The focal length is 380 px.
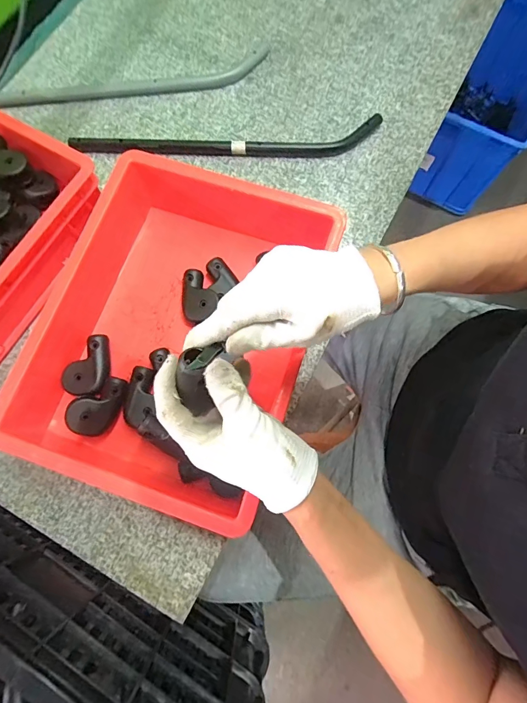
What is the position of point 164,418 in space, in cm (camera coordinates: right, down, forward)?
(-7.1, 4.7, 27.3)

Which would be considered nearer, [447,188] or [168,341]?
[168,341]

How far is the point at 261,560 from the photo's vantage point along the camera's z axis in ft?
1.587

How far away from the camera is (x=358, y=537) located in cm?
28.3

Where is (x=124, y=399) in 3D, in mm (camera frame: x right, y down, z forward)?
(-149, 51, 407)

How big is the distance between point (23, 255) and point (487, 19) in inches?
29.16

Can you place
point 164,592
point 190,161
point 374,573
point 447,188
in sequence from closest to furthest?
point 374,573
point 164,592
point 190,161
point 447,188

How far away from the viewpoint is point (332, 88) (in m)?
0.550

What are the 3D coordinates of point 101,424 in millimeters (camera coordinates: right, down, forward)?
(-174, 78, 408)

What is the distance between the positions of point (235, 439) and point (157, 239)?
321 millimetres

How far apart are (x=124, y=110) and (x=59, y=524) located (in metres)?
0.550

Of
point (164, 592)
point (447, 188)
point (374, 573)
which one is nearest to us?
point (374, 573)

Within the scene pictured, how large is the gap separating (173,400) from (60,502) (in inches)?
9.70

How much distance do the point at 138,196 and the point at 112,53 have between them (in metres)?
0.306

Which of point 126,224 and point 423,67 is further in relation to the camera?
point 423,67

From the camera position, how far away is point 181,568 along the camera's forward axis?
401 millimetres

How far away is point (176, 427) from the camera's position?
0.897 feet

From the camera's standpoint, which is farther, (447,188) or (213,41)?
(447,188)

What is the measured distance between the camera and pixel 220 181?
1.377 ft

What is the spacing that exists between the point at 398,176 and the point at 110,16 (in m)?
0.520

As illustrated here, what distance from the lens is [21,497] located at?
41.3cm

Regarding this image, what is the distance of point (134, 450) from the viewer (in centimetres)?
43.4

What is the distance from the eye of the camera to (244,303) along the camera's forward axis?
0.270m
